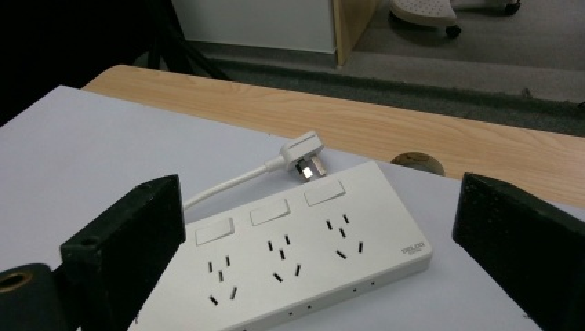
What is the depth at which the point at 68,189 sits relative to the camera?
324 mm

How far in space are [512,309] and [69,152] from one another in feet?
1.514

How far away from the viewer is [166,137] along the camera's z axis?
1.151 feet

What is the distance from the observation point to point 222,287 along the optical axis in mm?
197

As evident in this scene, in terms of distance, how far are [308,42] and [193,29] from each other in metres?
0.683

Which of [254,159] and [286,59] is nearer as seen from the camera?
[254,159]

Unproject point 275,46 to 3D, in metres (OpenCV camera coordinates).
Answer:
(-0.085, -0.606, 1.525)

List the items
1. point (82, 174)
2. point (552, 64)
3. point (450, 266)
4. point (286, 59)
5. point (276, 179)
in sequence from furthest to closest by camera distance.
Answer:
point (286, 59) → point (552, 64) → point (82, 174) → point (276, 179) → point (450, 266)

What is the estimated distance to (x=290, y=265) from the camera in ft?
0.651

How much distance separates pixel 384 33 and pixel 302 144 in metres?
1.556

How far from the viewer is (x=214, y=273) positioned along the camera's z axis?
204 millimetres

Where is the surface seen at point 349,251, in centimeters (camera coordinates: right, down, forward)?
(3.8, 5.7, 19.7)

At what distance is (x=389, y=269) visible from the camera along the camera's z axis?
18.7 centimetres

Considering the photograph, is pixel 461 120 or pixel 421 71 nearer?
pixel 461 120

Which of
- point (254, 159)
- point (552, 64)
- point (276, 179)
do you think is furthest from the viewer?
point (552, 64)

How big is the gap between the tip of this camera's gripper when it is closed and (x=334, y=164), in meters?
0.170

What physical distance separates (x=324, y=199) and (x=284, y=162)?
0.054m

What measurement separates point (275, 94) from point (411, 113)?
175 millimetres

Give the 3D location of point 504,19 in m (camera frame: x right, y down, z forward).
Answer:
(1.043, -0.714, 1.461)

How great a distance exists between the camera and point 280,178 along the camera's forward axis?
28.1cm

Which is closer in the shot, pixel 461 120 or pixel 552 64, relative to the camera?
pixel 461 120

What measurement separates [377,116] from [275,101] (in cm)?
13.3

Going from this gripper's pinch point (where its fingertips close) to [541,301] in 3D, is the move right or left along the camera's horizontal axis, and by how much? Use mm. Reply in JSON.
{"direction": "right", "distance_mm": 49}

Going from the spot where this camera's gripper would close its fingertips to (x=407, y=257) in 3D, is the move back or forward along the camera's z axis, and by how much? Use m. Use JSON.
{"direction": "forward", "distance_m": 0.076}

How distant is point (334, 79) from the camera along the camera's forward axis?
1402 millimetres

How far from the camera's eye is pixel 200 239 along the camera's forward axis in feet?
0.730

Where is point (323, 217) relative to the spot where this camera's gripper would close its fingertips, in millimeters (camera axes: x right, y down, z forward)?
(14, 31, 104)
